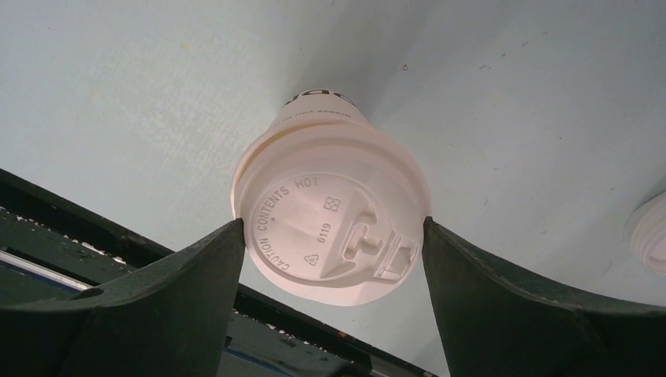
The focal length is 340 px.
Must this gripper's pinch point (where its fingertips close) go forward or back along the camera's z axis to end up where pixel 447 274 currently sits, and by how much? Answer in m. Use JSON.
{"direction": "back", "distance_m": 0.035}

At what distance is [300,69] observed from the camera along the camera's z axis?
0.238 meters

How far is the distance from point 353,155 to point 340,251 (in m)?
0.043

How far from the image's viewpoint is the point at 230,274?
4.97 inches

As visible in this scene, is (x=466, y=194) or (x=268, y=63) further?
(x=466, y=194)

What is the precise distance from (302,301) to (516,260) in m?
0.223

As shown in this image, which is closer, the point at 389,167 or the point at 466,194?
the point at 389,167

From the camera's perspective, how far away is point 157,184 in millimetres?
276

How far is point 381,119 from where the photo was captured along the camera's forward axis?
0.260m

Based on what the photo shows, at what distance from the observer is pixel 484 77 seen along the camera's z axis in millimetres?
248

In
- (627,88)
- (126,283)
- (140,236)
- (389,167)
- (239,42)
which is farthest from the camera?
(140,236)

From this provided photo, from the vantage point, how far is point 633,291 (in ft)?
1.238

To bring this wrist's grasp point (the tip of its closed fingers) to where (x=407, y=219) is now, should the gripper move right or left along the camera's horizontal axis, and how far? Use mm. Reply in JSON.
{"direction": "right", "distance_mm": 32}

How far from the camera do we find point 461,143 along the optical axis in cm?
27.4

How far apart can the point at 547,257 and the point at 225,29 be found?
1.178 feet

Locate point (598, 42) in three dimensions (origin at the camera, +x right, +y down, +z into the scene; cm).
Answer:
(18.8, -10.5, 24.0)

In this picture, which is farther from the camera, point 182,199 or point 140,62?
point 182,199

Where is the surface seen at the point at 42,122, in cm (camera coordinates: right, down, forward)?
(-21.5, -4.9, 24.5)

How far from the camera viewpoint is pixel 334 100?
8.25 inches

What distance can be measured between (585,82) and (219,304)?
0.294 meters

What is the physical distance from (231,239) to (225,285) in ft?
0.056

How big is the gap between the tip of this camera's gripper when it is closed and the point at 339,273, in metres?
0.022

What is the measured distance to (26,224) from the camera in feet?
0.933

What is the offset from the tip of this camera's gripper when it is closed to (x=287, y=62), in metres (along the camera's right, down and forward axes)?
(-0.032, -0.105, 0.085)

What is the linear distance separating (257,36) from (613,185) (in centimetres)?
32.9

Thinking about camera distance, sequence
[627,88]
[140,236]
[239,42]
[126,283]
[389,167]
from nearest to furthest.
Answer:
1. [126,283]
2. [389,167]
3. [239,42]
4. [627,88]
5. [140,236]

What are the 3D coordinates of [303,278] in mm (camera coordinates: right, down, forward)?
(-15, 41, 153)
